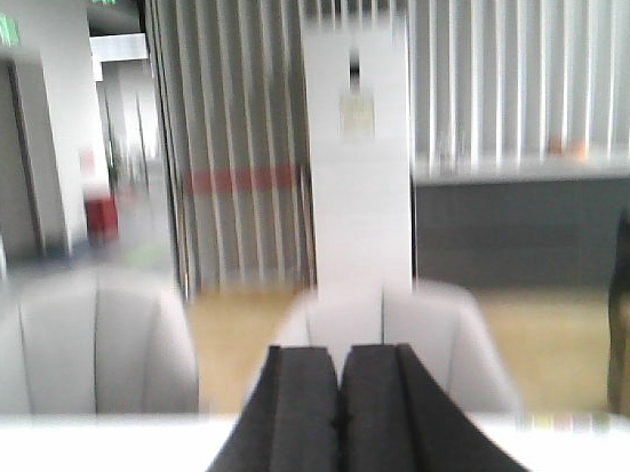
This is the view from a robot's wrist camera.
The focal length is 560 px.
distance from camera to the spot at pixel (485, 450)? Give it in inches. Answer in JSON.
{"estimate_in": 3}
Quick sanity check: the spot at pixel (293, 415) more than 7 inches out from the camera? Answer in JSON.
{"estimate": false}
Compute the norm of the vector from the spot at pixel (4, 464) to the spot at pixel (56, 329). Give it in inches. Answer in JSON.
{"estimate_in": 16}
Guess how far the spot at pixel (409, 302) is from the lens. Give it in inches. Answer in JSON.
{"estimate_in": 42}
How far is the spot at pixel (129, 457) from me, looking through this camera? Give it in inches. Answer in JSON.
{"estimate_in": 33}
